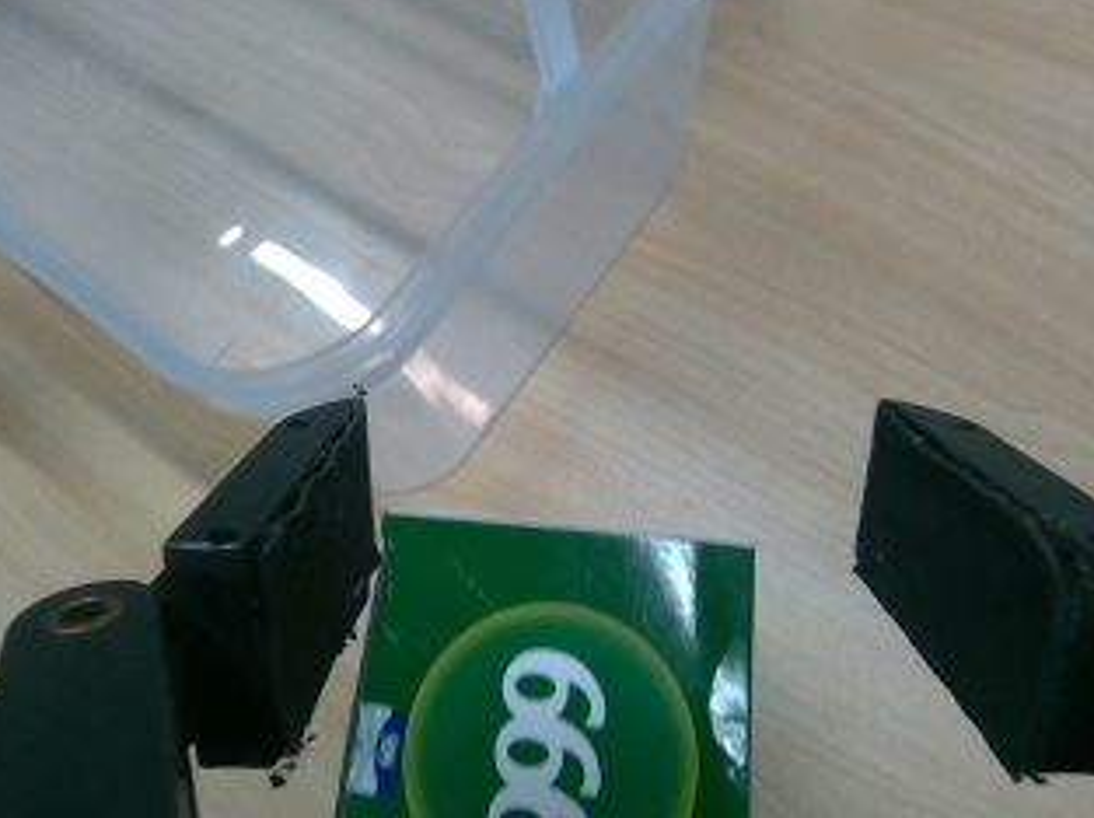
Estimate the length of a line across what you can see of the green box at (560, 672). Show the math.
Actual span: about 7.3 cm
Edges: (364, 664), (748, 681)
Span in pixels = sqrt((748 - 364)^2 + (681 - 664)^2) = 384 px
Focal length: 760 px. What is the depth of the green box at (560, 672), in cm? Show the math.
Depth = focal length * actual span / span in pixels = 760 * 7.3 / 384 = 14.4 cm
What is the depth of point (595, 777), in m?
0.136
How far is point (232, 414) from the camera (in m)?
0.251
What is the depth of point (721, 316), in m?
0.251
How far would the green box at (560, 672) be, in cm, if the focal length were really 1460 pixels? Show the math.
Depth = focal length * actual span / span in pixels = 1460 * 7.3 / 384 = 27.8 cm
